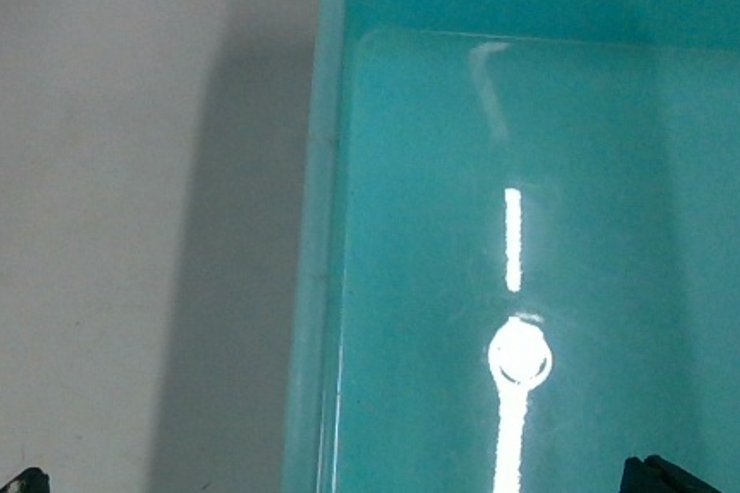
Tell me if the tool tip is pointed at the turquoise bin with no more than 3 centimeters of miss. Reply YES or NO.

NO

How far must you still advance to be level with the turquoise bin (cm)? No need to be exact. Use a full sentence.

The turquoise bin lies ahead of the gripper tips, along the gripper axis, by 10 centimeters.

